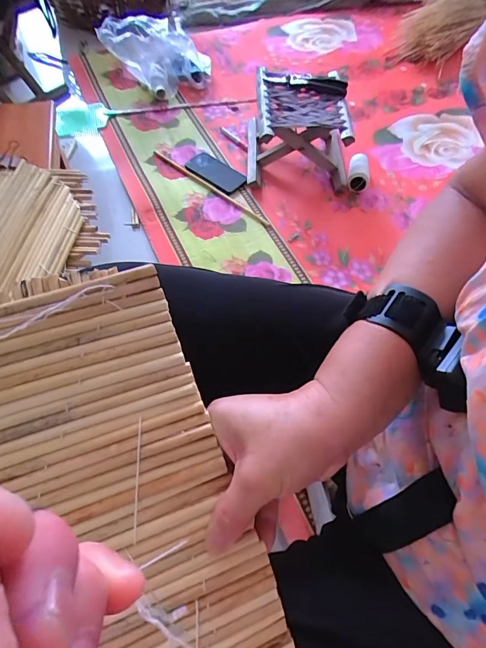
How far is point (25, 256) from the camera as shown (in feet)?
1.83

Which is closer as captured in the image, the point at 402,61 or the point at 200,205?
the point at 200,205

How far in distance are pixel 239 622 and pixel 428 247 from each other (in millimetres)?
271

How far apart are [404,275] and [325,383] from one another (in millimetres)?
99

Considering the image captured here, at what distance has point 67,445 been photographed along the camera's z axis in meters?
0.23

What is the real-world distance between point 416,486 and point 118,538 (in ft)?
0.66

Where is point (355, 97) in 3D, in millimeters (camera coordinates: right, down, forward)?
(344, -688, 1188)

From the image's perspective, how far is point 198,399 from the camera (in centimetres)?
24.6

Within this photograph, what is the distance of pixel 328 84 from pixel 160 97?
0.48m

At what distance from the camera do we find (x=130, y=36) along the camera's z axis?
3.367 ft

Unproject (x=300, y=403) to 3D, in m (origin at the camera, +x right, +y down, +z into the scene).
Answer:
(0.034, 0.047, 0.232)

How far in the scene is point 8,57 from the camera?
1067 mm

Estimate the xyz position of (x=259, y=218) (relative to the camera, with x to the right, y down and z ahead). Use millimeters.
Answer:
(39, -250, 929)

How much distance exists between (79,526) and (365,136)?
1.21m

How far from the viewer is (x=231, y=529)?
22.1cm

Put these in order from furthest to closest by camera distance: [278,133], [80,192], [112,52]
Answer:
[112,52]
[278,133]
[80,192]

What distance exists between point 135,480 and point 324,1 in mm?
1714

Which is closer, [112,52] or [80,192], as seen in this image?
[80,192]

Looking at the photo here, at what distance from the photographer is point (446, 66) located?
4.224 ft

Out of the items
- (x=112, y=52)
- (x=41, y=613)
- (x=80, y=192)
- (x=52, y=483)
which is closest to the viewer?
(x=41, y=613)

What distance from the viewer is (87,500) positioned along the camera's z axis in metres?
0.22

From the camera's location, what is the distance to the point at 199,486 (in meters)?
0.24

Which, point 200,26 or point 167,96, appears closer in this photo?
point 167,96
